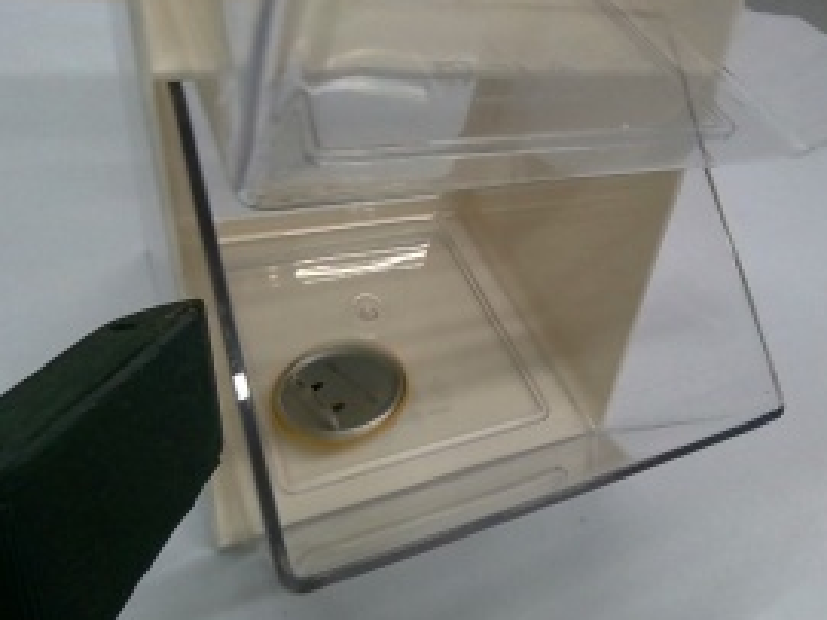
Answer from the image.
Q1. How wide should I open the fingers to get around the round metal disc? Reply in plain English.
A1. It's about 43mm across.

